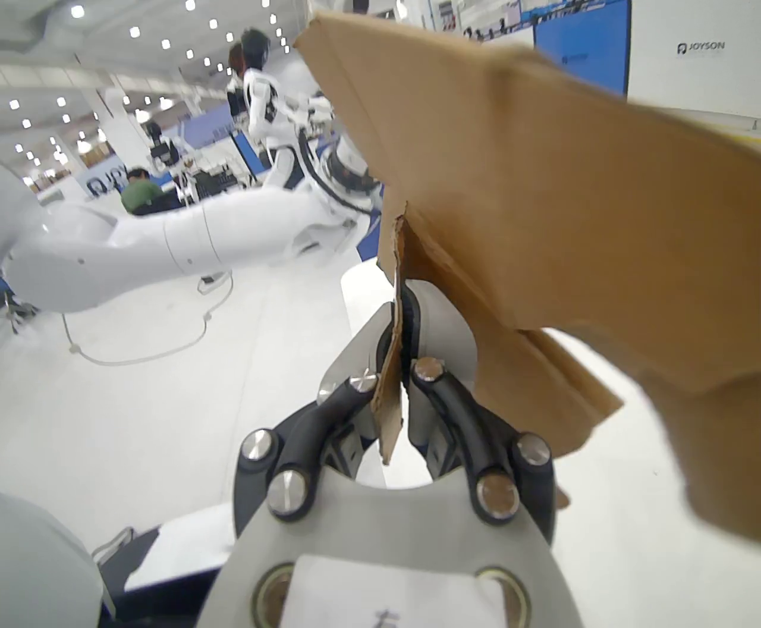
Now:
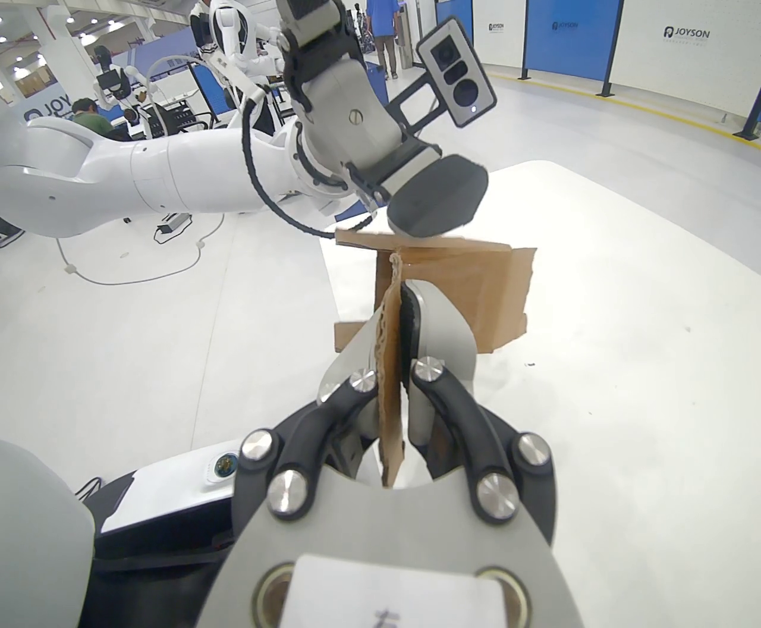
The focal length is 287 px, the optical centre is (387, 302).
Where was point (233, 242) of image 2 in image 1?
[267, 289]
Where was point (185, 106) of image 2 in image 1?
[227, 169]
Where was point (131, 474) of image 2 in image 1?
[157, 528]
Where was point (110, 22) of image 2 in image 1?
[161, 99]
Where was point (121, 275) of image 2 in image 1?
[166, 324]
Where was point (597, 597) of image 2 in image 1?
out of view
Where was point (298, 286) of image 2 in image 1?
[328, 328]
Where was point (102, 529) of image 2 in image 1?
[125, 586]
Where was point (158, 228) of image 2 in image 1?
[201, 279]
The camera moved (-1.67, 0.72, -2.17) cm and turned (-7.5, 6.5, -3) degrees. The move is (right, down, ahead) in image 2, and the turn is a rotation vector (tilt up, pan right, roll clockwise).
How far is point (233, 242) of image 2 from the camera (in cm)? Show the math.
Same point in image 1: (267, 289)
Lens distortion: small
With the camera's turn undone = (267, 289) rotated by (7.5, -6.5, 3) degrees = (226, 241)
Parallax in x = 226 - 233 = -7 px, too small to triangulate
Estimated depth ≈ 201.6 cm
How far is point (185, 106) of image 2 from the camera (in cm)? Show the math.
Same point in image 1: (227, 169)
Lens distortion: too large to triangulate
Estimated depth ≈ 331.5 cm
